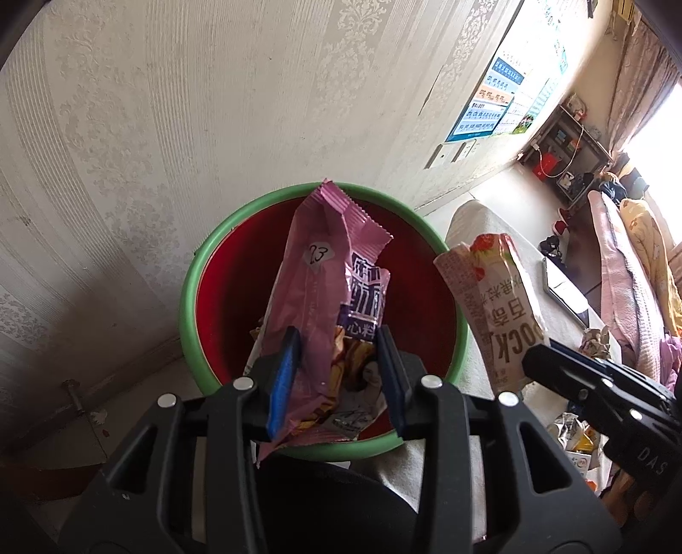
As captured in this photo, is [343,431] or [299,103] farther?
[299,103]

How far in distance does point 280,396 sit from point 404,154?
55.0cm

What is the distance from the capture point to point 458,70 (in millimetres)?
358

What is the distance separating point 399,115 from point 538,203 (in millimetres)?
1812

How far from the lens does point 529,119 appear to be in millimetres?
1003

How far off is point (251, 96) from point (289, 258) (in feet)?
0.647

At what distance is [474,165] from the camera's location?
984mm

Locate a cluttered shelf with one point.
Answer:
[571, 145]

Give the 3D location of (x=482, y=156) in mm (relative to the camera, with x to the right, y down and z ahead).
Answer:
(624, -486, 946)

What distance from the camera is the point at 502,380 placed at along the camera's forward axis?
11.3 centimetres

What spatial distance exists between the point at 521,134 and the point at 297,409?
178.4cm

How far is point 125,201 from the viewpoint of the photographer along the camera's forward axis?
0.647 ft

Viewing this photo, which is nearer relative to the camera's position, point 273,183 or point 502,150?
point 273,183

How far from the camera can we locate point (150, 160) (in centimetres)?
18.8

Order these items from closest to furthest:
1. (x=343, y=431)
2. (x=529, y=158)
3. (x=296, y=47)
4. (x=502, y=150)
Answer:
(x=343, y=431) < (x=296, y=47) < (x=502, y=150) < (x=529, y=158)

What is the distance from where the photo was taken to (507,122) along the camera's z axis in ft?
2.675

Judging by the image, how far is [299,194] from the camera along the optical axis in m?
0.252

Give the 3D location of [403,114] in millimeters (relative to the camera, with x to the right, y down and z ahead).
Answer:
(111, -267, 392)
